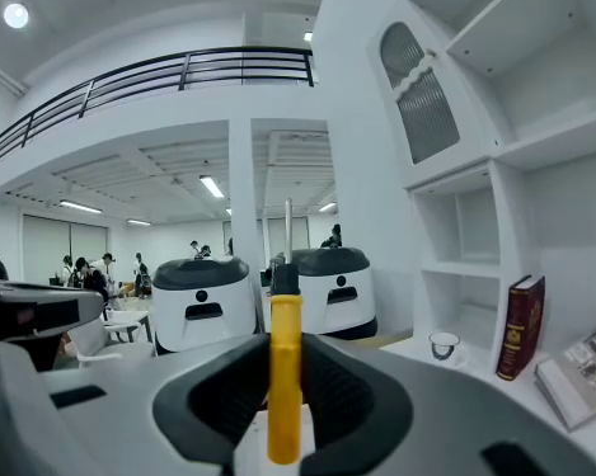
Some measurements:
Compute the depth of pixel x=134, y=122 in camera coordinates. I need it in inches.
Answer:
57.3 inches
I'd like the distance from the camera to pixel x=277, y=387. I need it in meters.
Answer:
0.093 meters
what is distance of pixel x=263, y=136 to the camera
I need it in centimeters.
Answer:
242.5 centimeters
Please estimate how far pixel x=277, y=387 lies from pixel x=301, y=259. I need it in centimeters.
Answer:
89.6 centimeters
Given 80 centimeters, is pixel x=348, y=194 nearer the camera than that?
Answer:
No
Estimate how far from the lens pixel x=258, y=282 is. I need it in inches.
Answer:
65.5 inches
